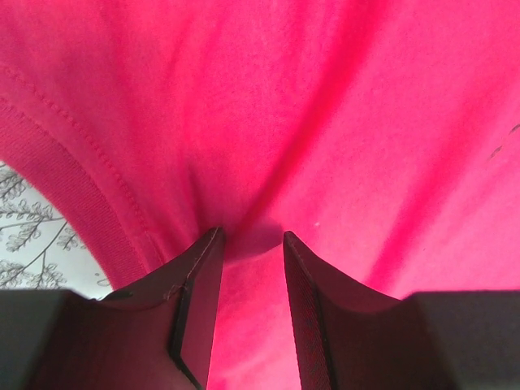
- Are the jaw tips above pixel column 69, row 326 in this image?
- yes
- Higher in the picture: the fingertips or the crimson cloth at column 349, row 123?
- the crimson cloth at column 349, row 123
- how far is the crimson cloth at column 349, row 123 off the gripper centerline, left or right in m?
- right 0.043 metres
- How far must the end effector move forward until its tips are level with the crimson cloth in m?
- 0.032 metres
